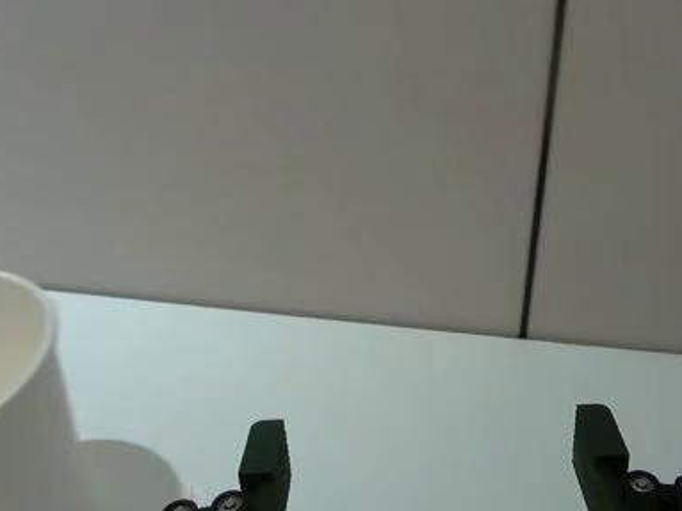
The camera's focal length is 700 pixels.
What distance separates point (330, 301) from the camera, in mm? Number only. 393
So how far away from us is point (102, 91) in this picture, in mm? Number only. 348
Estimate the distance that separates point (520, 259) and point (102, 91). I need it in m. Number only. 0.219
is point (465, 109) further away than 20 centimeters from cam Yep
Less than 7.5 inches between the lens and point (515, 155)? Nope
